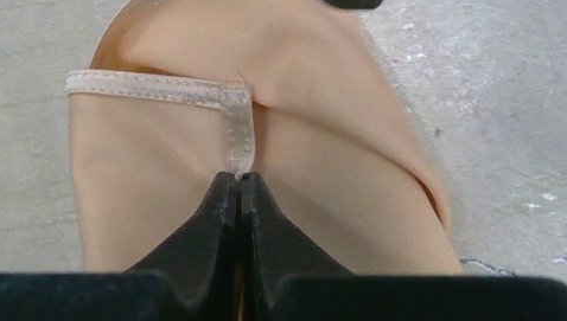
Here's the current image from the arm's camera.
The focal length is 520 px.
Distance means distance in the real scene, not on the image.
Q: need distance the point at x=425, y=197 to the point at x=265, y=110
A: About 2.0 in.
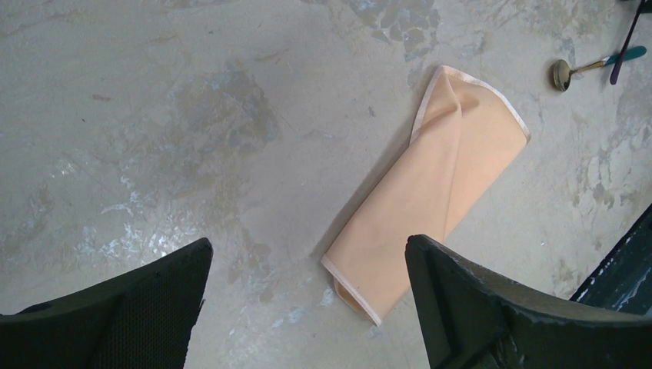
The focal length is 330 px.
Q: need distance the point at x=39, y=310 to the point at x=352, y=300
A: About 11.1 in.
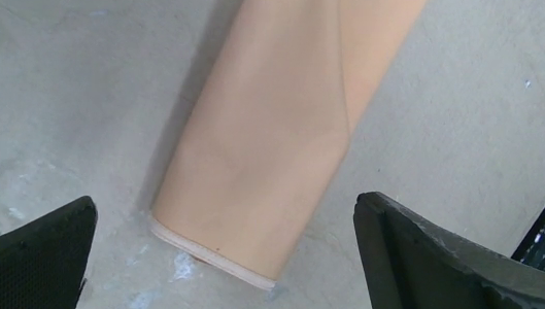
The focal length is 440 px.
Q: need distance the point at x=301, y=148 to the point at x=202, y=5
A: About 4.1 in.
